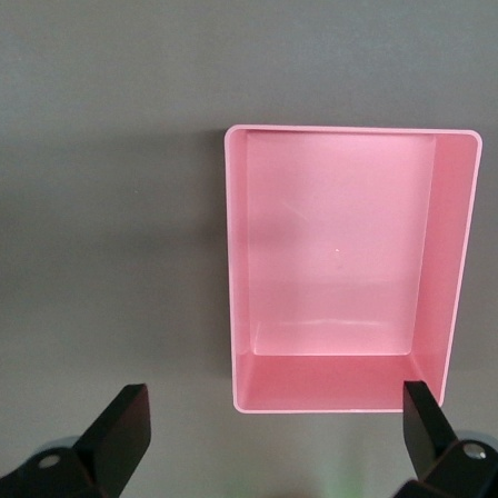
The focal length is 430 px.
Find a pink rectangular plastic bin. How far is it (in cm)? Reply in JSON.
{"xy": [347, 270], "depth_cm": 54.3}
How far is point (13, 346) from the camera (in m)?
0.56
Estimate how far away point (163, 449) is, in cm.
62.3
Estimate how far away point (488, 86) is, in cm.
47.6
